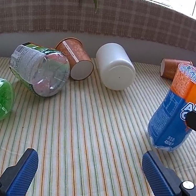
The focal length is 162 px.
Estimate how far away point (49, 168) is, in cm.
18.2
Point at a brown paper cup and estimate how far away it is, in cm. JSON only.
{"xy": [75, 59], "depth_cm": 29.7}
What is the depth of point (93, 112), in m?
0.267
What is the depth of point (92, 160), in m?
0.201
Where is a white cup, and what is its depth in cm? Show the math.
Pixel: (115, 67)
Edges: (99, 74), (129, 58)
Size in the image = √((129 - 99)² + (74 - 58)²) = 34 px
Physical size ≈ 6.5 cm
Distance = focal length · physical size / size in the image = 162 · 6.5 / 34 = 31.0 cm
